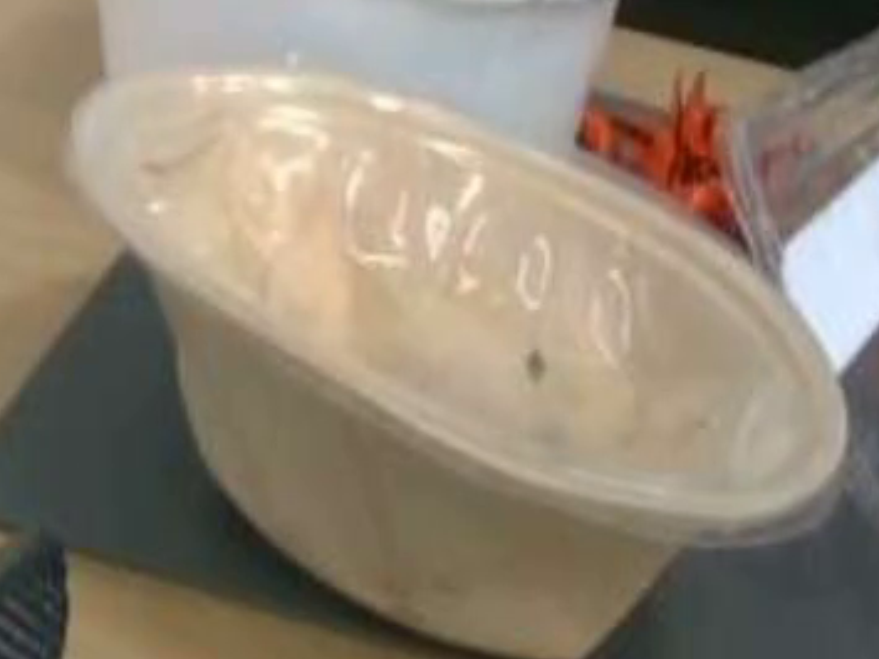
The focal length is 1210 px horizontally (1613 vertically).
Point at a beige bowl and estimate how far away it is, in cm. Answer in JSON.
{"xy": [484, 380], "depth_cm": 33.2}
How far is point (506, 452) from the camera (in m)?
0.23
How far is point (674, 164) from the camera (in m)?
0.50
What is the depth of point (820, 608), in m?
0.33
